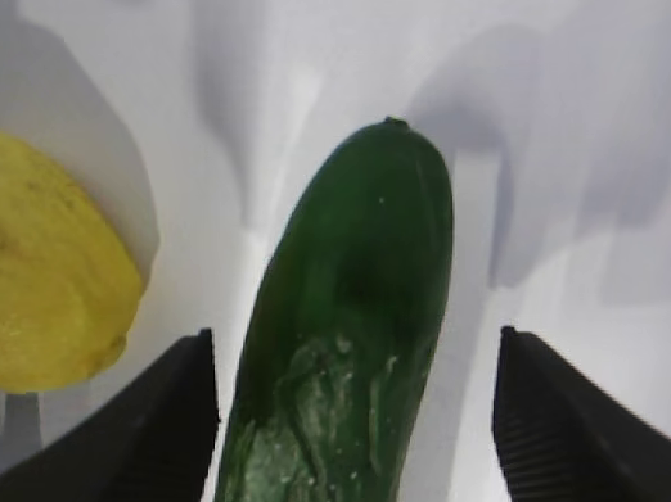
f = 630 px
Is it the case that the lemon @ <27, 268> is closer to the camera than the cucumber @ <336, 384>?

no

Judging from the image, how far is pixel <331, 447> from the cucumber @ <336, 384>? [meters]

0.014 m

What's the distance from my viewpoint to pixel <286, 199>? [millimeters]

Roughly 164 mm.

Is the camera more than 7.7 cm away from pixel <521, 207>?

yes

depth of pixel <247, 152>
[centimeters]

16.4 cm.

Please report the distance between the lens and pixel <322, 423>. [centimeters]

Maybe 13.2 cm.

